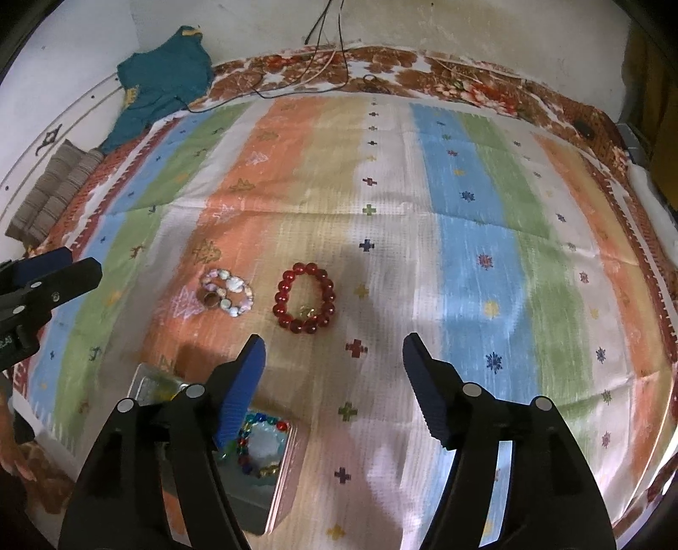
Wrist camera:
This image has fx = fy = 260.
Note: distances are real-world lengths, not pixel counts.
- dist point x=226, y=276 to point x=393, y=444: 235 mm.
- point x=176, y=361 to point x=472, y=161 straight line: 509 mm.
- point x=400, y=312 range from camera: 243 mm.
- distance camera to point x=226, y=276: 271 mm.
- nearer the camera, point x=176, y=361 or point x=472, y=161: Point x=176, y=361.
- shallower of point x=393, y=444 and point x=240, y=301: Point x=393, y=444.
